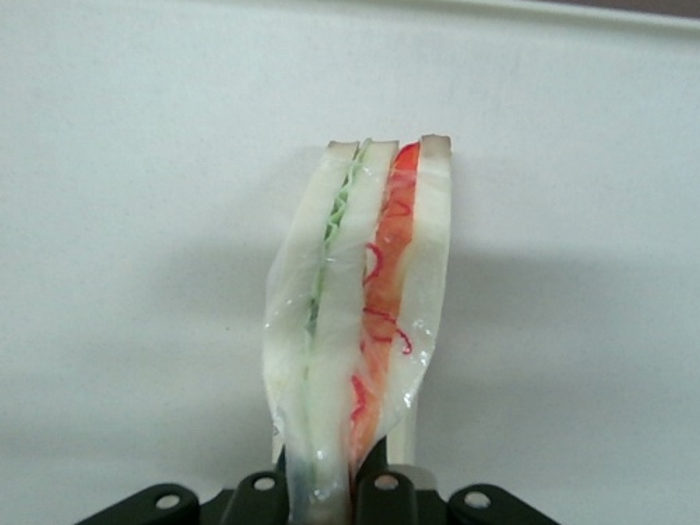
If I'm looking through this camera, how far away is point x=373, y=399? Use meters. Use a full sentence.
Point x=373, y=399 has a depth from the camera of 0.132 m.
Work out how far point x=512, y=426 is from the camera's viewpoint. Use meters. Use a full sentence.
The range from the camera to point x=512, y=426 is 0.241 m.
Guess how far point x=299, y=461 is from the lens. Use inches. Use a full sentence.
Point x=299, y=461 sits 5.0 in from the camera.
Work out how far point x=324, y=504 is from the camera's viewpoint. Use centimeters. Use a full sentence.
Seen from the camera, point x=324, y=504 lies at a depth of 12.1 cm.
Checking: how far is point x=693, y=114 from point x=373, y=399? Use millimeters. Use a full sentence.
Point x=693, y=114 and point x=373, y=399 are 190 mm apart.
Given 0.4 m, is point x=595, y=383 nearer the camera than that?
yes
